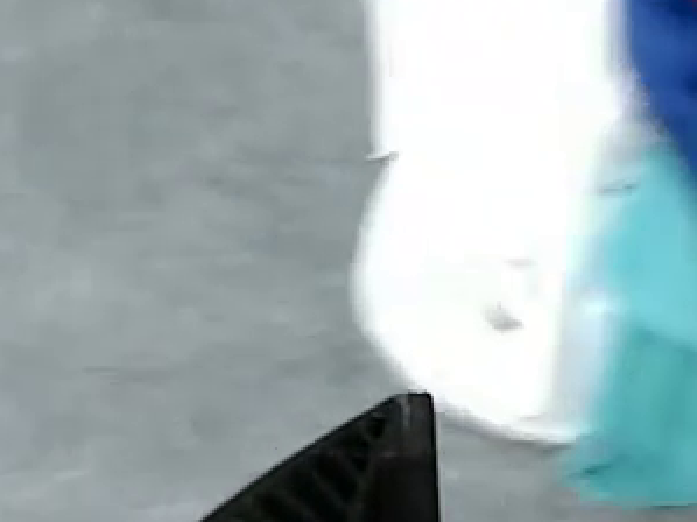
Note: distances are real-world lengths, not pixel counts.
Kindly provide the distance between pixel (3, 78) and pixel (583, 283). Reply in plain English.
That's roughly 14.5 centimetres.
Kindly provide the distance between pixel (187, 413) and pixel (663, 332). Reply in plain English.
That's roughly 11.9 centimetres.
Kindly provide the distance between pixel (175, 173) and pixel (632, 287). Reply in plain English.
That's roughly 11.2 centimetres.
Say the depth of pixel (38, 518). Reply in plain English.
That's 28.2 centimetres.
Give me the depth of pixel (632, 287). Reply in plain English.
Maybe 23.7 centimetres.
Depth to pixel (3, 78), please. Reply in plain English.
Maybe 26.0 centimetres.
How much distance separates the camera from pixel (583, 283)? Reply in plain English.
Approximately 25.0 centimetres.
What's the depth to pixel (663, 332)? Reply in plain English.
I'd say 23.9 centimetres.
